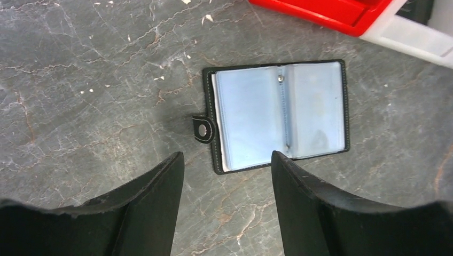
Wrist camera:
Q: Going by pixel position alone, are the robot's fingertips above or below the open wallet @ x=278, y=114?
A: The robot's fingertips appear below the open wallet @ x=278, y=114 in the image.
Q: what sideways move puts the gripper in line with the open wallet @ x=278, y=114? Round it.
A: The side-to-side move that centers the gripper on the open wallet @ x=278, y=114 is 5 cm right.
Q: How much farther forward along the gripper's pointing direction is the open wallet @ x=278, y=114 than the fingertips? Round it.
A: The open wallet @ x=278, y=114 lies ahead of the gripper tips, along the gripper axis, by 8 cm.
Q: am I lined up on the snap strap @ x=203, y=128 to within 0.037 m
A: Yes
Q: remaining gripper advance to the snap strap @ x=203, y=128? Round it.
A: The axial distance from the jaws to the snap strap @ x=203, y=128 is 4 cm.
